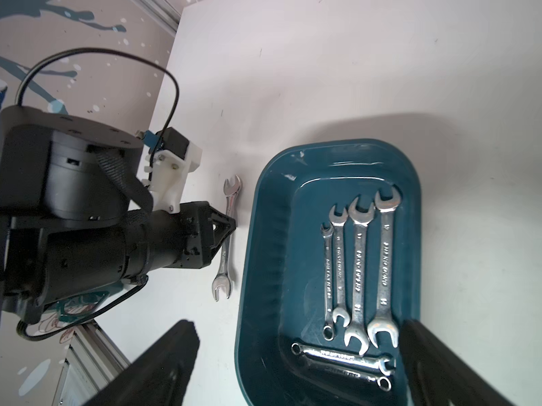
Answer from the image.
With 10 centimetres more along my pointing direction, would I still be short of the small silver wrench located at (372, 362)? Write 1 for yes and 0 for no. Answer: 0
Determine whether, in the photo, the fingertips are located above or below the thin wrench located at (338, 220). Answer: Below
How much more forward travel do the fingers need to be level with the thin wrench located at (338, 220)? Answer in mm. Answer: Around 165 millimetres
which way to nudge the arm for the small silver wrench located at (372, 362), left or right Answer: Right
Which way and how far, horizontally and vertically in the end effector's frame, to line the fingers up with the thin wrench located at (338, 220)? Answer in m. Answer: Right 0.051 metres and down 0.048 metres
